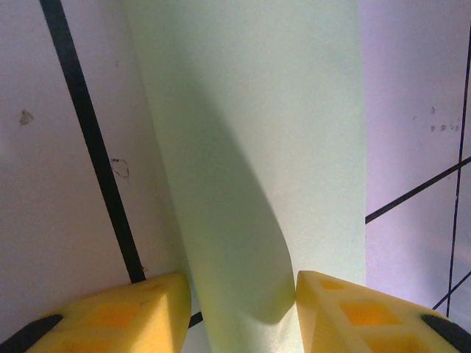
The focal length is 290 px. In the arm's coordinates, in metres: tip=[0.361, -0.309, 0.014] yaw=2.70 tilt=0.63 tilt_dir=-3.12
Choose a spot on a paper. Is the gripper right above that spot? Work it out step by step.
Paper: at (280, 147)
Where the gripper would land: (238, 284)
Error right in the picture ≈ 0.019 m
Error up in the picture ≈ 0.042 m
Picture right, in the arm's axes = (cos(yaw), sin(yaw)) = (cos(2.70), sin(2.70)) = (-0.904, 0.427)
Picture up, in the arm's axes = (-sin(yaw), cos(yaw)) = (-0.427, -0.904)
Move = error right × picture right + error up × picture up = 0.019 × (-0.904, 0.427) + 0.042 × (-0.427, -0.904) = (-0.035, -0.030) m
Goal = tip + move = (0.361, -0.309) + (-0.035, -0.030) = (0.326, -0.339) m
Distance to move = √((-0.035)² + (-0.030)²) = 0.046 m
Lined up (within 0.02 m)? 0.046 ≥ 0.02, so no
